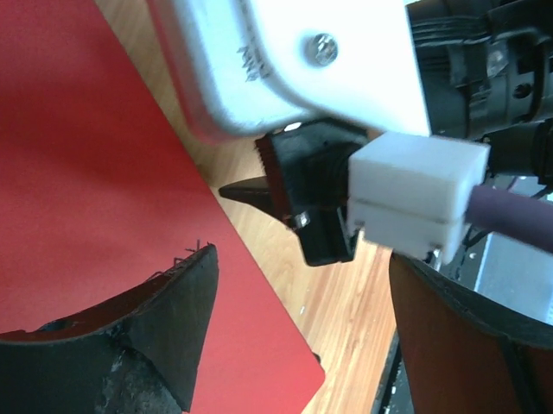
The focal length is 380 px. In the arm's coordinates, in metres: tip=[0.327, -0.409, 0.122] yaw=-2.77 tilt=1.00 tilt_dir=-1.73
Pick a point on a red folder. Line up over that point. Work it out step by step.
Red folder: at (74, 202)
Spot straight below the gripper: (303, 254)
Offset right in the image: about -0.068 m
Offset up in the image: about 0.018 m
Image right, in the arm's axes = (cos(yaw), sin(yaw)) = (cos(-2.77), sin(-2.77)) = (-0.932, -0.363)
Image up, in the arm's axes = (-sin(yaw), cos(yaw)) = (0.363, -0.932)
Move = offset right * image right + offset up * image up = -0.068 * (-0.932, -0.363) + 0.018 * (0.363, -0.932) = (0.070, 0.008) m
Goal = tip + move = (0.327, -0.409) + (0.070, 0.008) = (0.397, -0.401) m
Length of the move = sqrt(0.070^2 + 0.008^2) = 0.070 m
Already lined up (within 0.02 m)? 0.070 >= 0.02, so no
